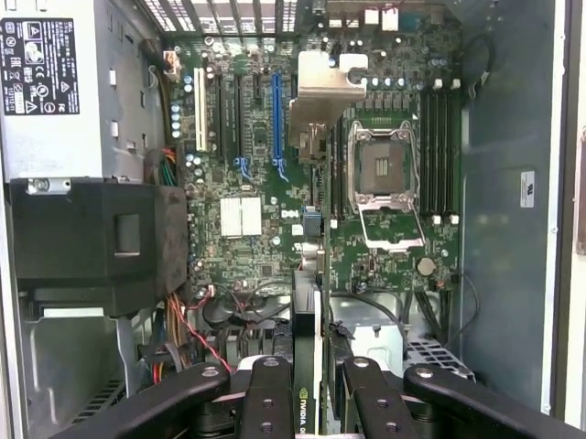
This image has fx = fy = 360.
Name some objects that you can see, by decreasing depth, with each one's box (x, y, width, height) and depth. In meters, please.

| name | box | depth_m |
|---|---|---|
| metal CPU socket | [358, 139, 50, 56] | 0.402 |
| green motherboard | [171, 16, 291, 277] | 0.398 |
| gray metal computer case | [0, 0, 578, 439] | 0.314 |
| black plastic box | [10, 178, 178, 138] | 0.261 |

